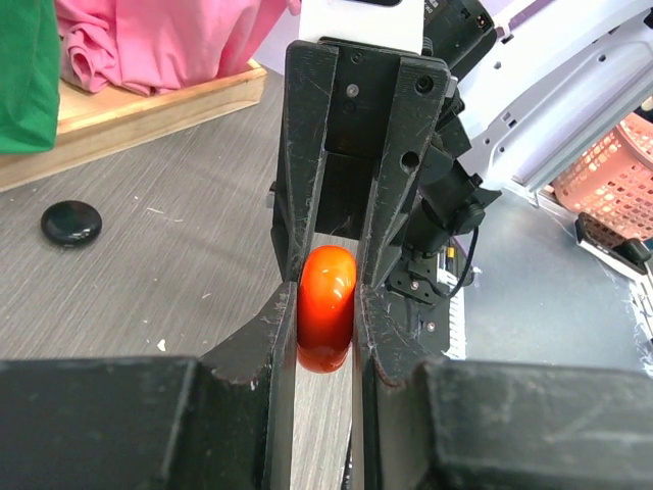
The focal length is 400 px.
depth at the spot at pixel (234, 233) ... 18 inches
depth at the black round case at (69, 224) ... 14 inches
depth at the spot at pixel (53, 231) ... 14 inches
